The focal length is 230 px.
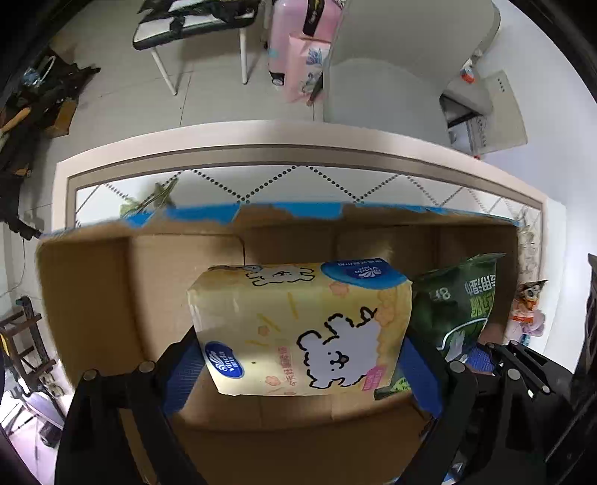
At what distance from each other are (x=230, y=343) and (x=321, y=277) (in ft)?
0.16

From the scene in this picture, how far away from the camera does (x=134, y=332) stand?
0.588 feet

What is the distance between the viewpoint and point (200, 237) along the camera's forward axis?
187mm

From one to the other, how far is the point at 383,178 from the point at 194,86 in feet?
3.60

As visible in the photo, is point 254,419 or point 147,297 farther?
point 254,419

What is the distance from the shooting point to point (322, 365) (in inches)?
3.71

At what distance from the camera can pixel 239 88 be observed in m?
0.83

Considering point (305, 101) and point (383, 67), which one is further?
point (305, 101)

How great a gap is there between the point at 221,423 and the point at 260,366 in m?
0.21

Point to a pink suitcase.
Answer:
(289,18)

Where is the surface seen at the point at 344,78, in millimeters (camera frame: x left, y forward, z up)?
(-121, 480, 478)

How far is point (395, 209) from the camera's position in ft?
0.33

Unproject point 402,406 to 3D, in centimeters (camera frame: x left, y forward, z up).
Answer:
(-14.3, 24.4, -21.3)

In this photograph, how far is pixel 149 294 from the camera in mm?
183

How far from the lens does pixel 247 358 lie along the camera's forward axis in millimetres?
93

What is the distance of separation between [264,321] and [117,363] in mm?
174

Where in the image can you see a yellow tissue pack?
(299, 325)

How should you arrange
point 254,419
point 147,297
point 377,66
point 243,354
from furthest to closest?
point 377,66
point 254,419
point 147,297
point 243,354

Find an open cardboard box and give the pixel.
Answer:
(93, 299)

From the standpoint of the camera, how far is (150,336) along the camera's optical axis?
18.7cm
